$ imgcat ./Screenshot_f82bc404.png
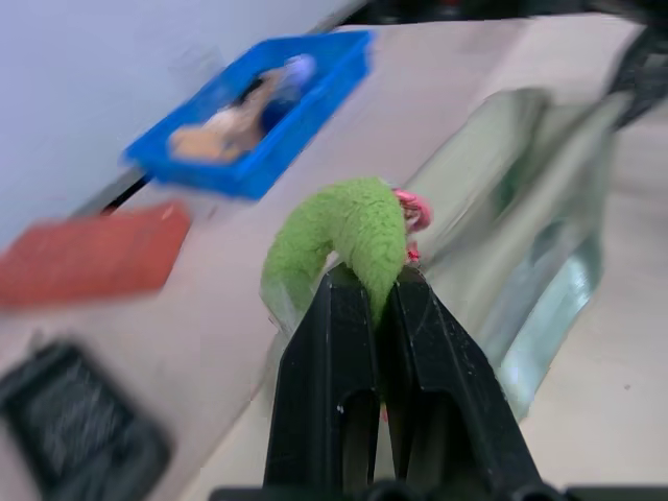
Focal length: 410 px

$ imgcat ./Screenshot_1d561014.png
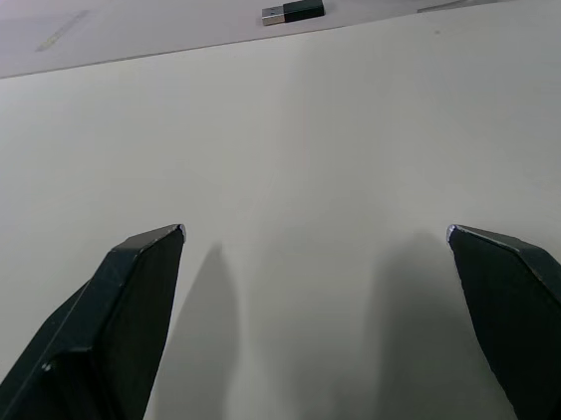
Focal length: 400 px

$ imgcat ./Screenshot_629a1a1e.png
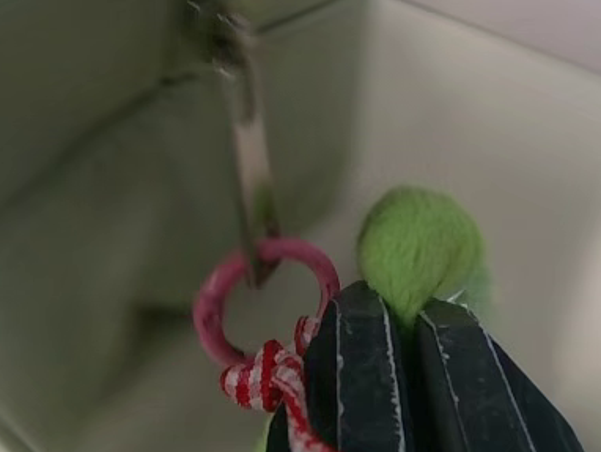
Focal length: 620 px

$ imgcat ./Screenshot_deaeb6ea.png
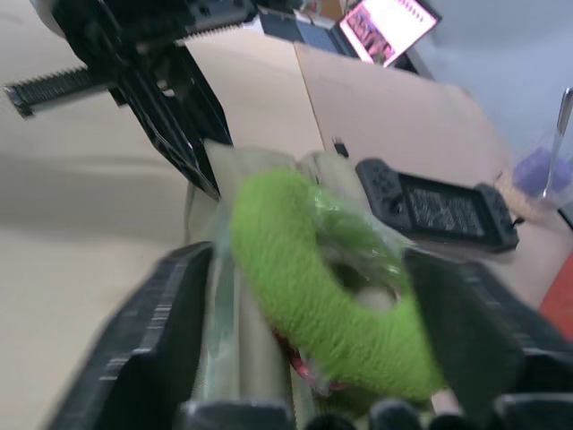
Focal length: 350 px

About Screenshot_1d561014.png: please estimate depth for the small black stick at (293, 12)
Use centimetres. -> 20.2 centimetres
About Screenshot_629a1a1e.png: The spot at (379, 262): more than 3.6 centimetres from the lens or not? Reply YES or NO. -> YES
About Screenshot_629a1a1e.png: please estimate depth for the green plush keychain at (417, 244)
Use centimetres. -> 9.0 centimetres
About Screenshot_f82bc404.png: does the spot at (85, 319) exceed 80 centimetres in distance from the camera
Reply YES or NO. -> NO
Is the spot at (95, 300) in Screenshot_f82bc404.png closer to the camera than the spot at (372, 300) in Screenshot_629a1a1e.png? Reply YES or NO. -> NO
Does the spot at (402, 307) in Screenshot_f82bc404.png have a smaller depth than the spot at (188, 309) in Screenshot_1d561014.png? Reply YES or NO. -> YES
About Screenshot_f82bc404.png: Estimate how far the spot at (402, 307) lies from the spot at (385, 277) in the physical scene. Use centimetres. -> 0.9 centimetres
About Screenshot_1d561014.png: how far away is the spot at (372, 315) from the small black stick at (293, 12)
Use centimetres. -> 16.6 centimetres
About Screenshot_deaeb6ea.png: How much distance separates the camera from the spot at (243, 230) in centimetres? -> 9.2 centimetres
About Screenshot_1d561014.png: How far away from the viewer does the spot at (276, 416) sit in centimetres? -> 8.8 centimetres
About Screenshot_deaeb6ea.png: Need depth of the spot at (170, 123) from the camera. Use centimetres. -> 16.2 centimetres
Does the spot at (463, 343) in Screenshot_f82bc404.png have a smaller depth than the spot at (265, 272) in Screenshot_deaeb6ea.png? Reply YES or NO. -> YES
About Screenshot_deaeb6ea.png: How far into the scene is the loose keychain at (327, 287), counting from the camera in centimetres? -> 9.2 centimetres
